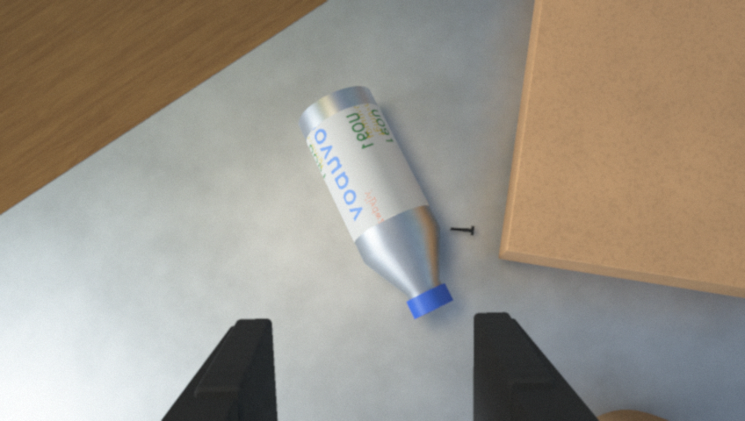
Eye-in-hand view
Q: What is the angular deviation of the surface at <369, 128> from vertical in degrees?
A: 57 deg
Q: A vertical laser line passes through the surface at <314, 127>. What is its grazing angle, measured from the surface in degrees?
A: 52 deg
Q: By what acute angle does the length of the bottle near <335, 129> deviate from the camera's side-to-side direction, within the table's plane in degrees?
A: 64 deg
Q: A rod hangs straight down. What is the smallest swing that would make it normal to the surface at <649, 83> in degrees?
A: 0 deg
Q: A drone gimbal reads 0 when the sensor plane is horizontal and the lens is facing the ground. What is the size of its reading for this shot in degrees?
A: 12 deg
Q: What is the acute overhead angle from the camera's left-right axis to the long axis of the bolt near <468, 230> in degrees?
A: 6 deg
